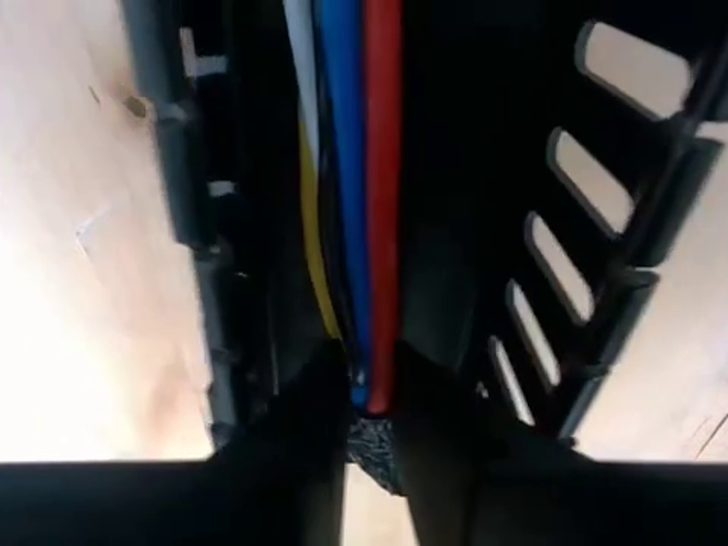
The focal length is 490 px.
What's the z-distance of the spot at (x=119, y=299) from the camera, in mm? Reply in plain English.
From the lens, the spot at (x=119, y=299) is about 108 mm away.
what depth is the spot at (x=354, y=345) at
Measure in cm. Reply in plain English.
The range from the camera to the spot at (x=354, y=345) is 9.6 cm.
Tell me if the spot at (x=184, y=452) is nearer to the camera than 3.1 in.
No.
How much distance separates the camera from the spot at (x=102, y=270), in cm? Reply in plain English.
The range from the camera to the spot at (x=102, y=270) is 10.3 cm.
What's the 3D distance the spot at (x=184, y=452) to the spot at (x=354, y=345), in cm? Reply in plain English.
The estimated distance from the spot at (x=354, y=345) to the spot at (x=184, y=452) is 8.2 cm.
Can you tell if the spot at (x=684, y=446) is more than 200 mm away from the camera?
No.
